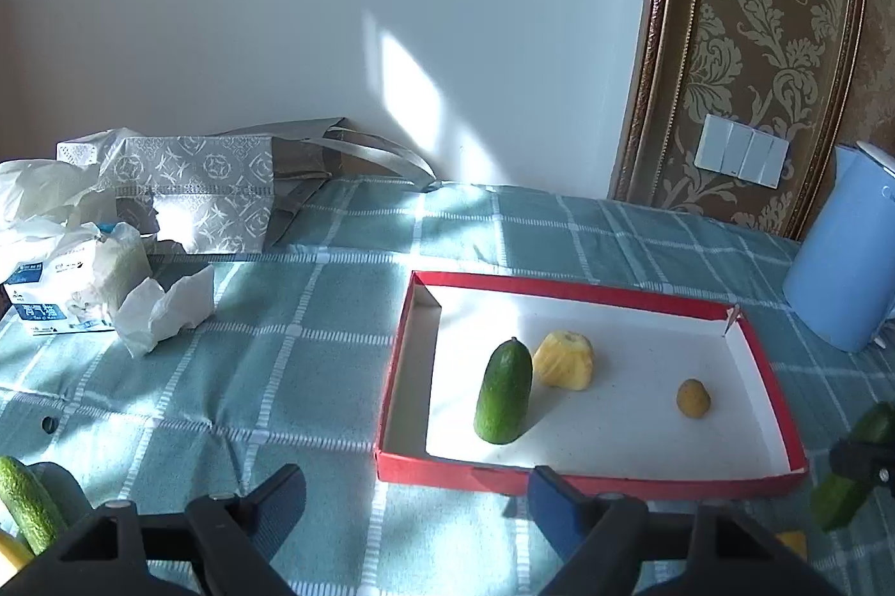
- If a pointer landed on the small brown round fruit at pixel (693, 399) when it was meant for the short dark green cucumber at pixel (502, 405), which direction would correct it, right or left?
- Left.
- If something is placed just right of the small brown round fruit at pixel (693, 399) in the picture, is it on the side of the small brown round fruit at pixel (693, 399) that faces the short dark green cucumber?
- No.
